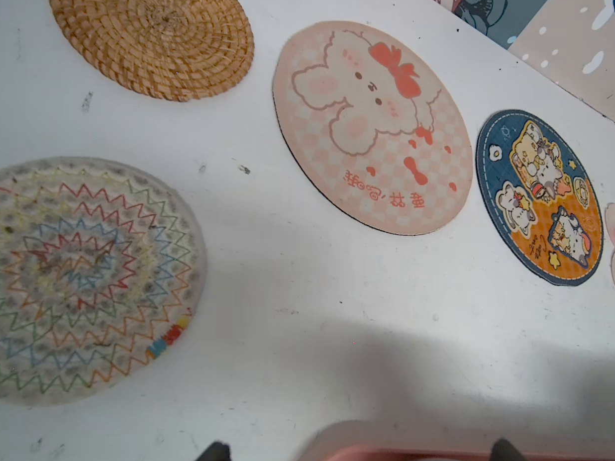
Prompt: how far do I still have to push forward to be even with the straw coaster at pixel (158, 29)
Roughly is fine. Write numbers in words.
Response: Eighteen centimetres.

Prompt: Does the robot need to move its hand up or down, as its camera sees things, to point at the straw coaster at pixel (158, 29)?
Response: Up.

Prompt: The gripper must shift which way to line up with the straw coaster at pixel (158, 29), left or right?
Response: Left.

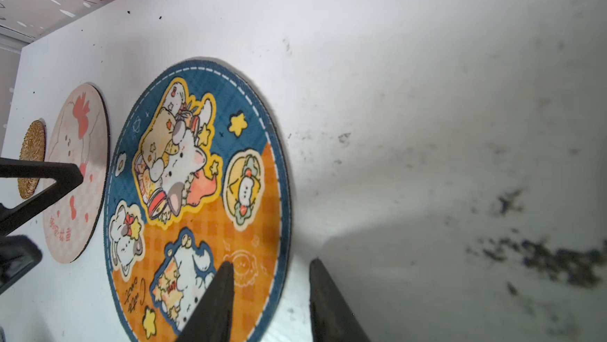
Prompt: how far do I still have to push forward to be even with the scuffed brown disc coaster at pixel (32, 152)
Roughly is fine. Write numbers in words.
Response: Twenty-three centimetres.

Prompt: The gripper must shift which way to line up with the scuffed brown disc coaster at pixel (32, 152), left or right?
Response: Left.

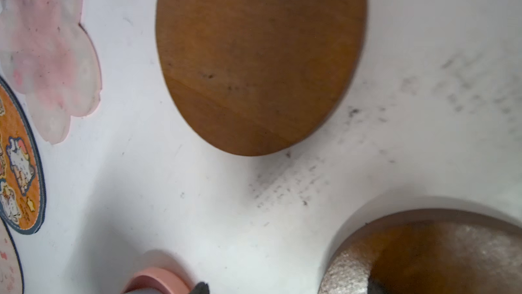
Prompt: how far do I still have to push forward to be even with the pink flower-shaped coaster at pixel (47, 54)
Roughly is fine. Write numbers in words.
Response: Fourteen centimetres.

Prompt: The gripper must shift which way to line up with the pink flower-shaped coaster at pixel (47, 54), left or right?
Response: Left.

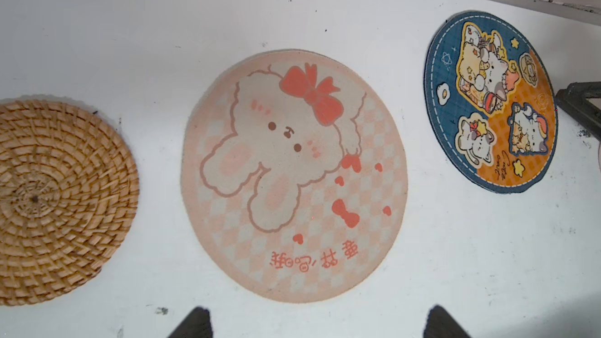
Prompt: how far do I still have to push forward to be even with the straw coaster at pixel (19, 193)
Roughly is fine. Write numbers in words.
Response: Eight centimetres.

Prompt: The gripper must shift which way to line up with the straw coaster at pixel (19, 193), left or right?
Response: Left.

